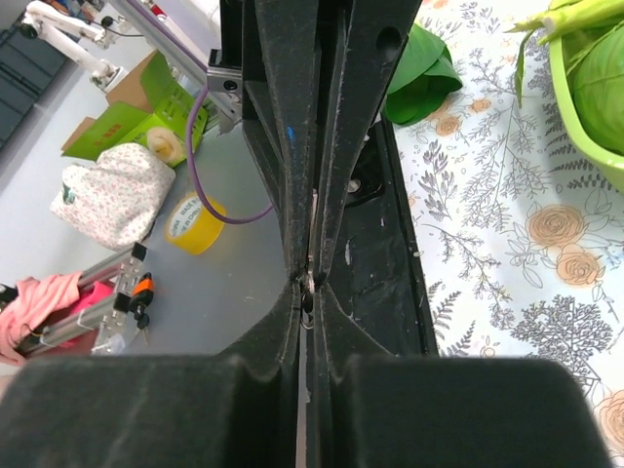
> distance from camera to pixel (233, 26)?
Around 14.5 cm.
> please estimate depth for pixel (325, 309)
It's about 11.0 cm away.
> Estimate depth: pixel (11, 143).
Depth: 200.4 cm.
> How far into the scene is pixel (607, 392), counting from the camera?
The camera is 23.6 cm from pixel (607, 392).
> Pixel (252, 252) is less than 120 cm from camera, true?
yes
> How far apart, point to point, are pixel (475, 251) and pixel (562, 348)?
~10.2 cm
